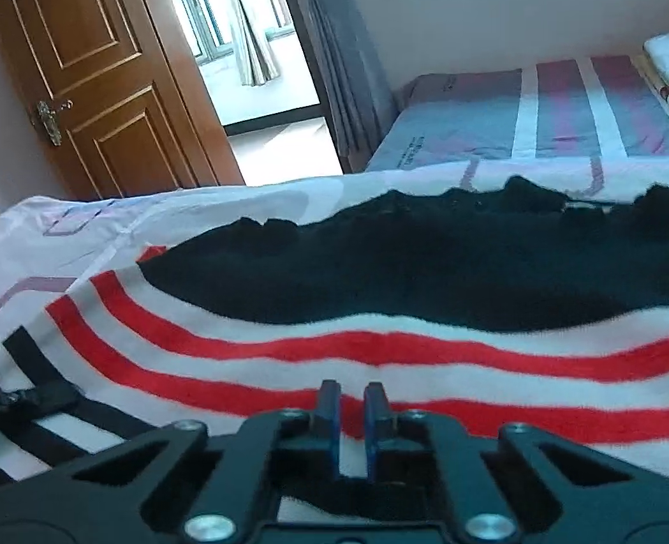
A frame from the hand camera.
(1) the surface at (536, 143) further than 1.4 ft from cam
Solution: Yes
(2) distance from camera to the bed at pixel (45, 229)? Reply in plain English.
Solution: Approximately 1.9 ft.
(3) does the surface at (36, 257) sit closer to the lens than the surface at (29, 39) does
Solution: Yes
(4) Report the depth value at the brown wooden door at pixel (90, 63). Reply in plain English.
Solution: Roughly 5.2 ft from the viewpoint.
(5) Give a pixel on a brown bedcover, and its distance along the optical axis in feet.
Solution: I can't tell, because I don't see any brown bedcover.
